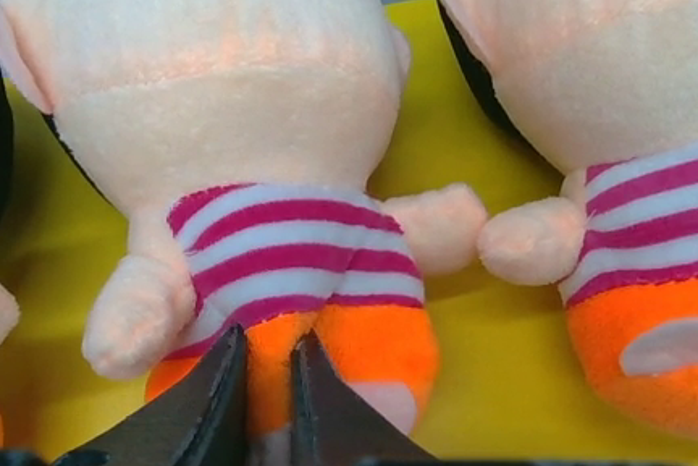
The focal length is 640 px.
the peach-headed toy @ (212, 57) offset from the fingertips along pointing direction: 1.8 inches.
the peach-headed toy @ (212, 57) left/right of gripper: Left.
